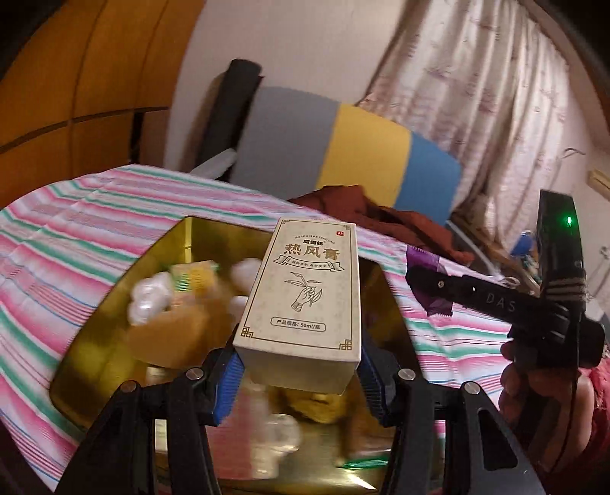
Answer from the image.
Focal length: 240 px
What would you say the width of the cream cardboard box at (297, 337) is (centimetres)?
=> Approx. 4.9 centimetres.
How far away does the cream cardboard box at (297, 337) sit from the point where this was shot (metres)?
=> Approx. 0.091 metres.
